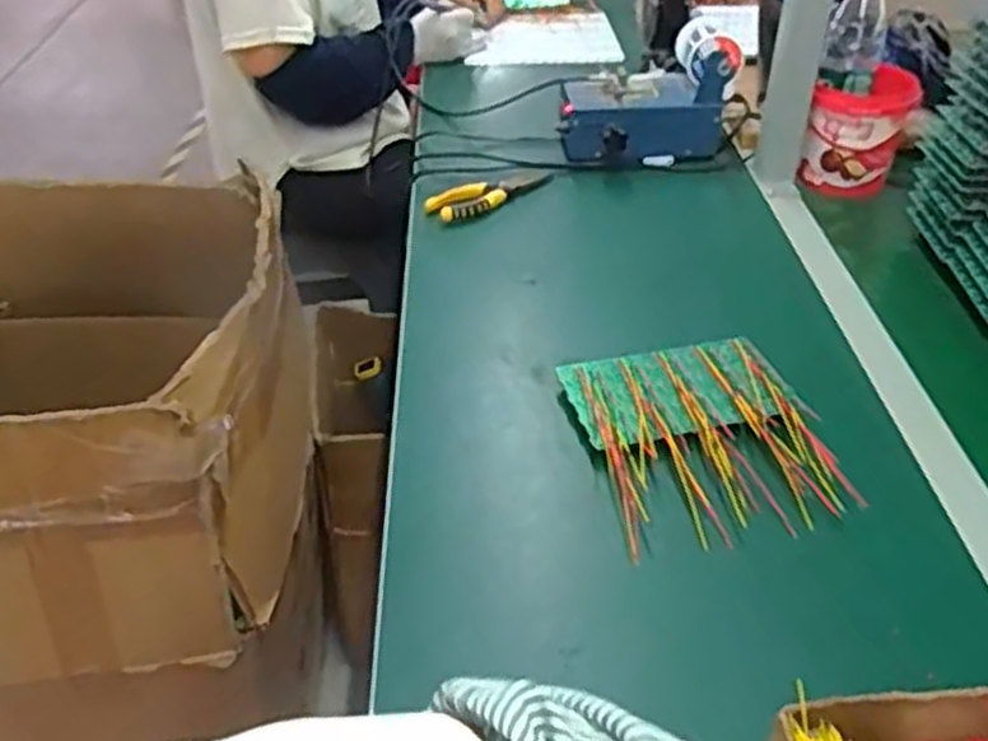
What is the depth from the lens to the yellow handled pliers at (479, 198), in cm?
105.1
